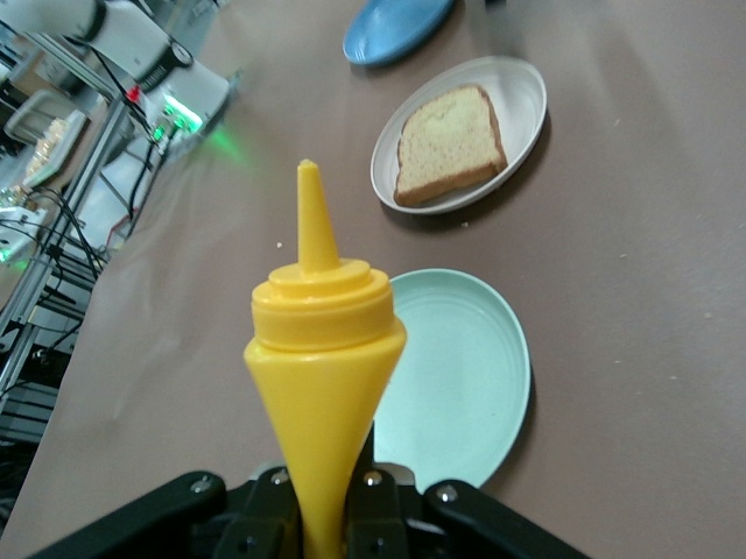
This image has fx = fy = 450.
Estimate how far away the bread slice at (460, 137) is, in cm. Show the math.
Physical span ≈ 10.9 cm
Edges: (399, 159), (498, 125)
Span in the image = √((498 - 399)² + (159 - 125)²) = 105 px
Depth = focal length × physical span / span in the image = 450 × 10.9 / 105 = 46.7 cm
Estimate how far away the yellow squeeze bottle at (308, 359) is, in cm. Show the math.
Physical span ≈ 3.5 cm
Edges: (249, 343), (386, 382)
Span in the image = √((386 - 249)² + (382 - 343)²) = 142 px
Depth = focal length × physical span / span in the image = 450 × 3.5 / 142 = 11.1 cm
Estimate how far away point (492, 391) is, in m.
0.333
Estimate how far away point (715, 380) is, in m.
0.266
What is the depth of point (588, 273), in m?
0.341
